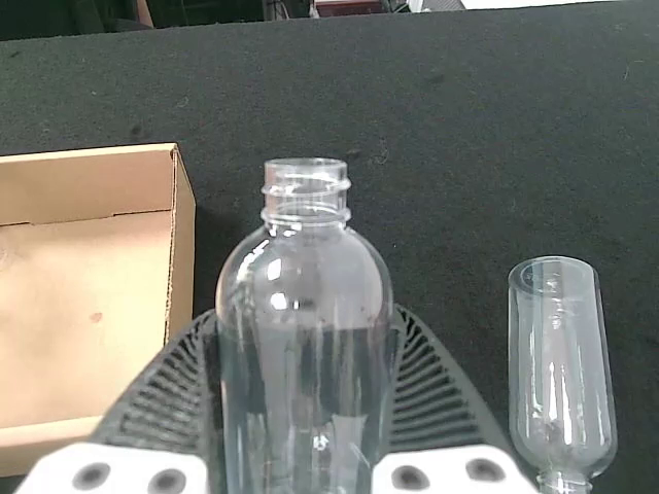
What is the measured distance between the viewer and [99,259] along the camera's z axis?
267mm

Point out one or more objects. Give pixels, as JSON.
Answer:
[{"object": "uncapped bottle", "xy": [307, 298]}]

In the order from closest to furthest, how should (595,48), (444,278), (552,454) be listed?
(552,454), (444,278), (595,48)

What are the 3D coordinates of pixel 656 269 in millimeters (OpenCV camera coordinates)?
(180, 14, 253)

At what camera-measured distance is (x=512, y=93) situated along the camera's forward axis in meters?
0.33

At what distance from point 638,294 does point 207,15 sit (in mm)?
1352

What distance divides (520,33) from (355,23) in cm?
12.9

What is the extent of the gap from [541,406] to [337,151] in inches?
7.56

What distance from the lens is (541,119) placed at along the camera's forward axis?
0.32 m

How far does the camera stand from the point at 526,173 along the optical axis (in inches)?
11.48

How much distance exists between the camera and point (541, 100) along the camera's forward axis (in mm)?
326

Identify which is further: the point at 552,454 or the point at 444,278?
the point at 444,278

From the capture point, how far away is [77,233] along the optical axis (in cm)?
27.7

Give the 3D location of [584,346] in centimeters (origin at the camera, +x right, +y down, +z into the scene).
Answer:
(10.9, 4.3, 19.6)

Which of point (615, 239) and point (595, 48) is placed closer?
point (615, 239)

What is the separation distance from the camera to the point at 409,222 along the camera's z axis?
0.28 metres

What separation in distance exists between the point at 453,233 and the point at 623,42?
0.755 feet

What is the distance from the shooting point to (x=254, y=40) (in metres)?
0.38
